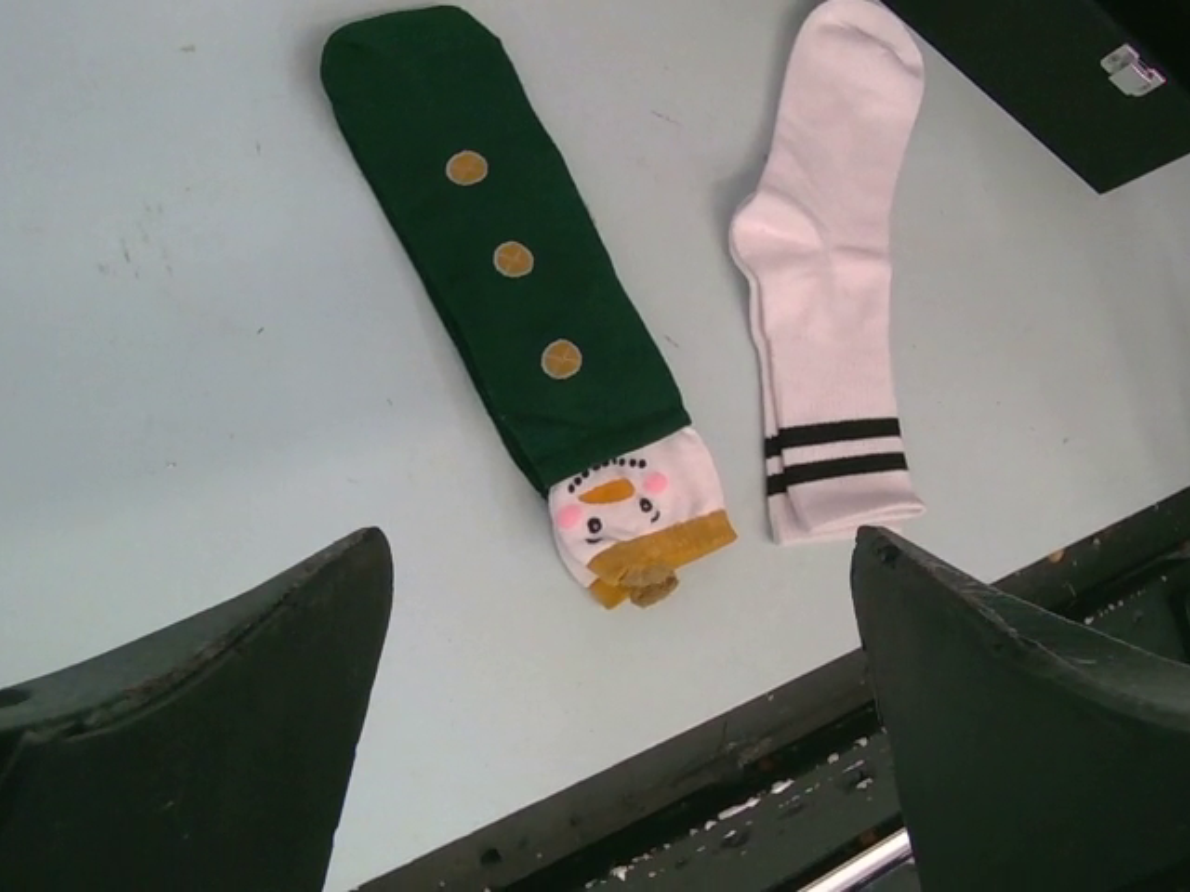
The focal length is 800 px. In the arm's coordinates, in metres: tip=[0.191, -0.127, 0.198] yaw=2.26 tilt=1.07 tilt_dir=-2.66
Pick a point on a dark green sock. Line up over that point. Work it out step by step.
Dark green sock: pixel (447, 138)
Where the gripper would land: (463, 559)
Offset right in the picture: about -0.014 m
Offset up in the picture: about 0.178 m
Picture right, in the arm's axes = (cos(yaw), sin(yaw)) = (cos(2.26), sin(2.26)) = (-0.636, 0.772)
Picture up, in the arm's axes = (-sin(yaw), cos(yaw)) = (-0.772, -0.636)
Move = offset right * picture right + offset up * picture up = -0.014 * (-0.636, 0.772) + 0.178 * (-0.772, -0.636) = (-0.129, -0.124) m
Target = tip + move = (0.191, -0.127) + (-0.129, -0.124) = (0.062, -0.251) m
Distance to move = sqrt((-0.129)^2 + (-0.124)^2) = 0.179 m
Lined up already (within 0.02 m)? 0.179 >= 0.02, so no
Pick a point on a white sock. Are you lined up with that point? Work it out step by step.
White sock: pixel (807, 233)
Where the gripper would land: (463, 559)
Offset right in the picture: about 0.164 m
Offset up in the picture: about 0.159 m
Picture right, in the arm's axes = (cos(yaw), sin(yaw)) = (cos(2.26), sin(2.26)) = (-0.636, 0.772)
Picture up, in the arm's axes = (-sin(yaw), cos(yaw)) = (-0.772, -0.636)
Move = offset right * picture right + offset up * picture up = 0.164 * (-0.636, 0.772) + 0.159 * (-0.772, -0.636) = (-0.227, 0.025) m
Target = tip + move = (0.191, -0.127) + (-0.227, 0.025) = (-0.036, -0.102) m
Distance to move = sqrt((-0.227)^2 + 0.025^2) = 0.228 m
Lined up (within 0.02 m)? 0.228 >= 0.02, so no
